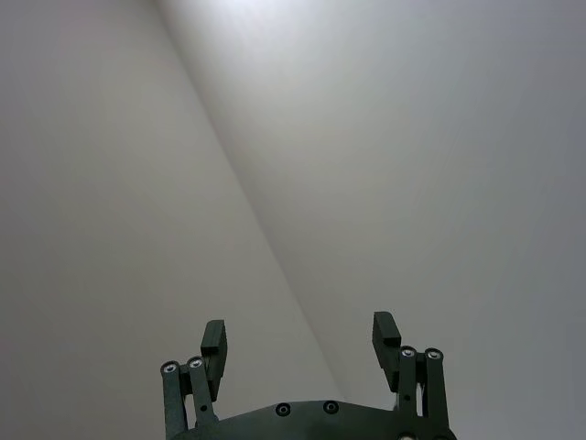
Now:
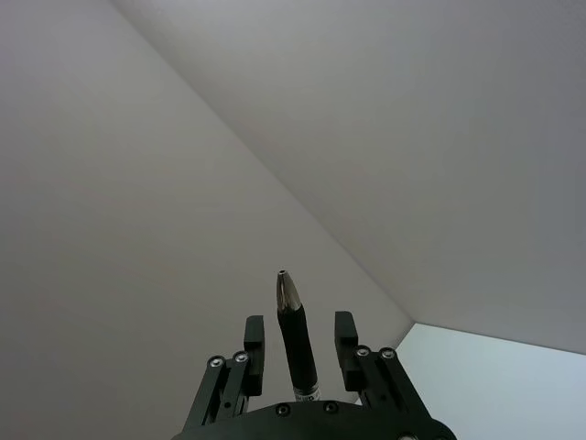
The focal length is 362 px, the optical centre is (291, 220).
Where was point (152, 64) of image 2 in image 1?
[207, 137]
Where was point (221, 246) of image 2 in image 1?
[211, 298]
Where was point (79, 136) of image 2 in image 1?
[130, 173]
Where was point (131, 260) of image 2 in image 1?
[133, 287]
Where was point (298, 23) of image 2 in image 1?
[333, 158]
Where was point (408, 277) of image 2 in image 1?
[362, 374]
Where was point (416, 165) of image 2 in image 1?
[389, 281]
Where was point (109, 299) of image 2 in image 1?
[102, 314]
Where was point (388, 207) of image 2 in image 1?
[360, 307]
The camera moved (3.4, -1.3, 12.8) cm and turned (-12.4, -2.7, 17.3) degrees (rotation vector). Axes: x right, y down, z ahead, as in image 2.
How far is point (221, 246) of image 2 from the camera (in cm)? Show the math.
Same point in image 1: (211, 298)
Lens distortion: small
With the camera's turn undone = (211, 298) rotated by (12.4, 2.7, -17.3) degrees = (245, 236)
Shift in x = 245 - 221 = 24 px
Pixels from centre = 245 - 291 = -46 px
Depth = (focal length · move right - pixels from centre · move ahead) / shift = (362 · 3.4 - (-46) · 12.8) / 24 = (1230.8 - (-588.8)) / 24 = 1819.6 / 24 = 75.8 cm
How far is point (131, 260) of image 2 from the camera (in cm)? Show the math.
Same point in image 1: (133, 287)
Lens distortion: small
With the camera's turn undone = (133, 287) rotated by (12.4, 2.7, -17.3) degrees = (171, 248)
Shift in x = 171 - 131 = 40 px
Pixels from centre = 171 - 291 = -120 px
Depth = (focal length · move right - pixels from centre · move ahead) / shift = (362 · 3.4 - (-120) · 12.8) / 40 = (1230.8 - (-1536)) / 40 = 2766.8 / 40 = 69.2 cm
